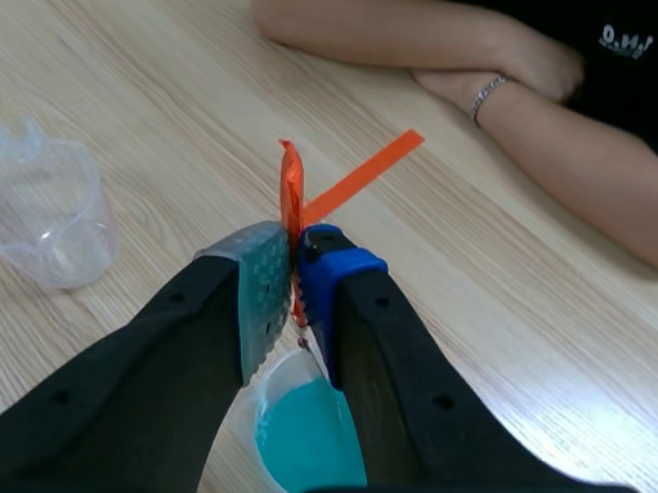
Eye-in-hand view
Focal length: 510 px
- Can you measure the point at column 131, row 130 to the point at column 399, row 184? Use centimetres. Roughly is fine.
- about 27 cm
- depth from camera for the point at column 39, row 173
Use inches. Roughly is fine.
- about 18 in
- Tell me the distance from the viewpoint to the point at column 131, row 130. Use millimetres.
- about 493 mm
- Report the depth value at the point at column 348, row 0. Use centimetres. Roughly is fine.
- about 48 cm
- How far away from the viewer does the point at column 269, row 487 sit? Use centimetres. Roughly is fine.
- about 35 cm
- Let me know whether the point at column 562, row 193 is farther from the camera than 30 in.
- no
